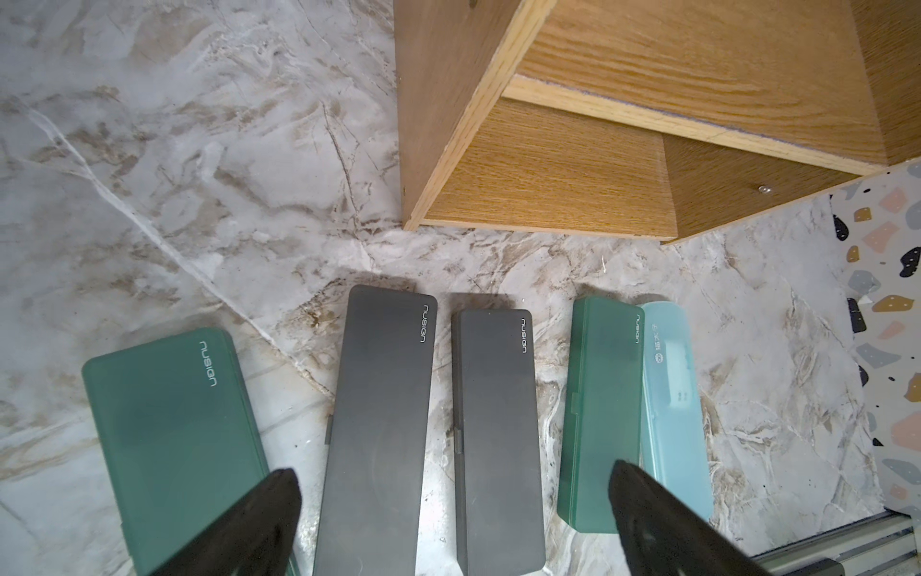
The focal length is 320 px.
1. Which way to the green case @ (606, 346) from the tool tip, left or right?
right
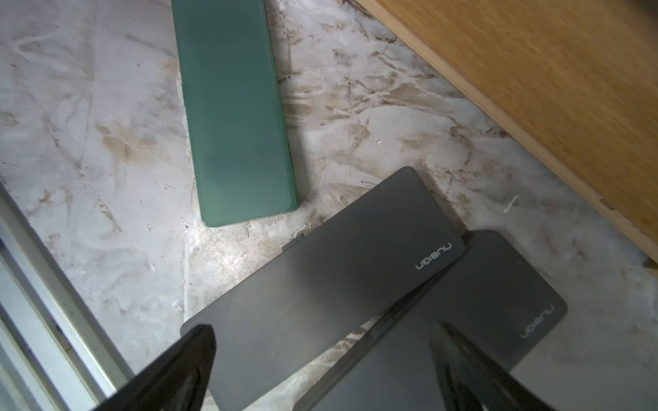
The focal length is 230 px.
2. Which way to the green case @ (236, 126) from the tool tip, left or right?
left
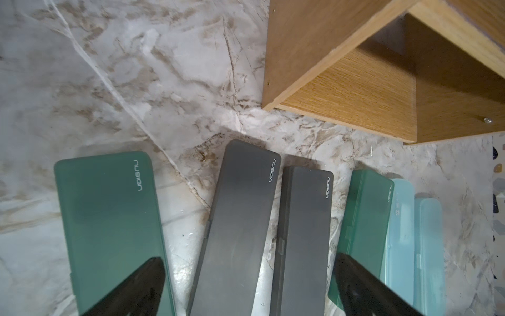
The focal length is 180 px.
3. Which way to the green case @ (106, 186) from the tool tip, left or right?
left
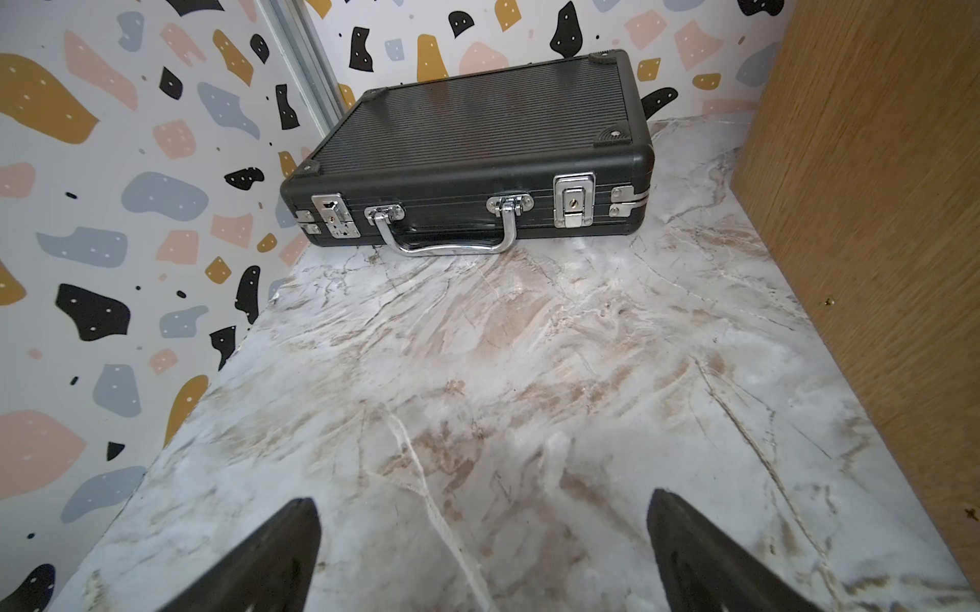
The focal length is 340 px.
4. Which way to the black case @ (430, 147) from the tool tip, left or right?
left
